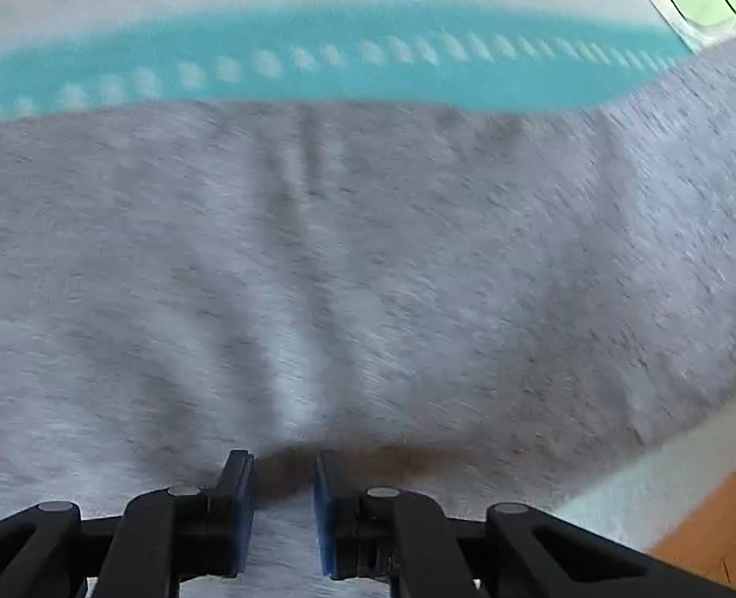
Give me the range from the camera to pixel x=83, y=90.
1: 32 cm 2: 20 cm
2
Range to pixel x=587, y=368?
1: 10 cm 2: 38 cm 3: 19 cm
3
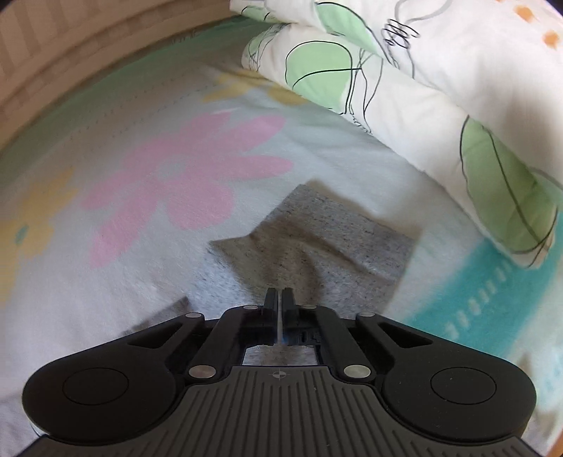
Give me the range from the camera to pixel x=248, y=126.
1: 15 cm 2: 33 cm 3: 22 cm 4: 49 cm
2
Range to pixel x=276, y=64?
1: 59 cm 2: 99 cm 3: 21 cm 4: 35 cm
4
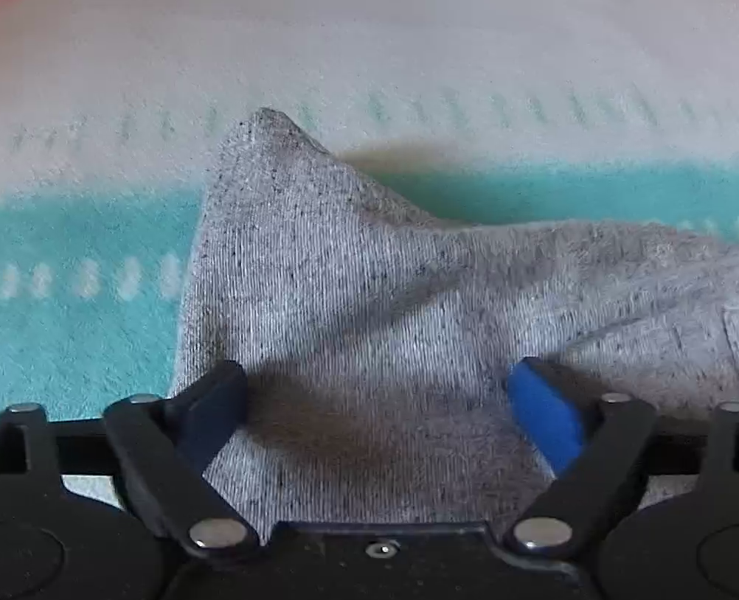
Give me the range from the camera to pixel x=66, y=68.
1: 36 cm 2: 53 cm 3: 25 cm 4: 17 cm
3
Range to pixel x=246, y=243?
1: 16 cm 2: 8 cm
1
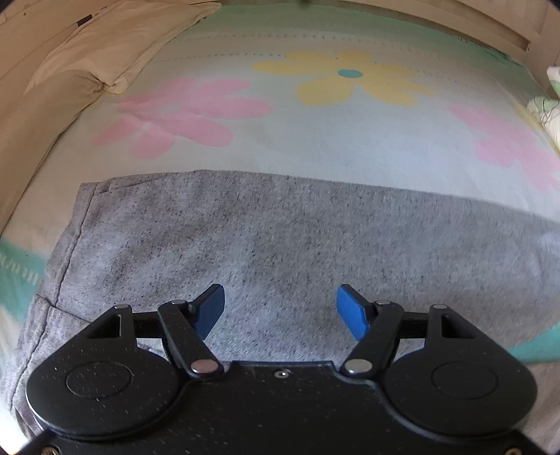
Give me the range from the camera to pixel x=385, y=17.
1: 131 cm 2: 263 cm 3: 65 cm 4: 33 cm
3
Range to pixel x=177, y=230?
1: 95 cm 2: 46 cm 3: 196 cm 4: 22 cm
4
